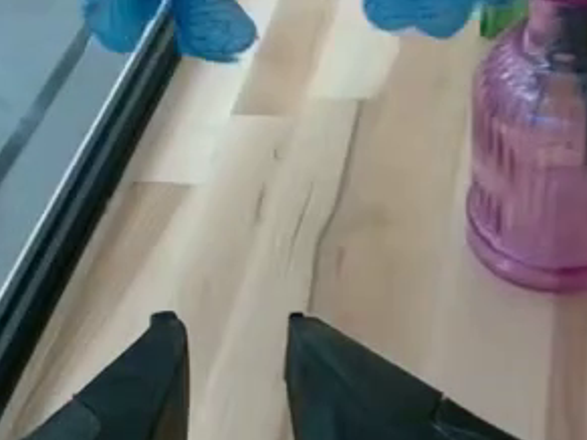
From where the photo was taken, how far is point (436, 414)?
7.4cm

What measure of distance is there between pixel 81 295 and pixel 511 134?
0.22 meters

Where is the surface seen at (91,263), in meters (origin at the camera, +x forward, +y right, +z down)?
(0.343, -0.110, 0.024)

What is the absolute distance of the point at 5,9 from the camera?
7.529 feet

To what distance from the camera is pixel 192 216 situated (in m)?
0.35

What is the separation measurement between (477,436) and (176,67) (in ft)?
1.28

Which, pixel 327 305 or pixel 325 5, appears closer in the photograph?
pixel 327 305

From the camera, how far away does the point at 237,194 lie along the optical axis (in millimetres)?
351

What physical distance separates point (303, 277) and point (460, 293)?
69 millimetres

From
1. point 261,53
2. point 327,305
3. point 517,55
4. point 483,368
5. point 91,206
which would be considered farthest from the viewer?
point 261,53

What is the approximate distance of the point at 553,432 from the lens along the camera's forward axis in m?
0.25

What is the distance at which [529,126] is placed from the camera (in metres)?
0.23

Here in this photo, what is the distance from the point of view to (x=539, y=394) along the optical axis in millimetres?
261

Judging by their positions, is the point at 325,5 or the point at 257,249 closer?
the point at 257,249

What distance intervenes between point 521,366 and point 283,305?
0.10 meters

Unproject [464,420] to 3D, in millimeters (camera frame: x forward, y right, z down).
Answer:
(73, 18, 21)

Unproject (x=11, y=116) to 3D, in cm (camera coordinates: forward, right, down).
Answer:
(189.9, -86.8, -32.1)

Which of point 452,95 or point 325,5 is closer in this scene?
point 452,95

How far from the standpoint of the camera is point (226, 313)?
30.7 cm

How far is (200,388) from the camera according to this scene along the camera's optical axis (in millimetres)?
286

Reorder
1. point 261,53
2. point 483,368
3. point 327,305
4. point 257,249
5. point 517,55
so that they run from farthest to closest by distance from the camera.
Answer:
1. point 261,53
2. point 257,249
3. point 327,305
4. point 483,368
5. point 517,55

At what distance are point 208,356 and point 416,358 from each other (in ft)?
0.29

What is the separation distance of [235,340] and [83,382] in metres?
0.08
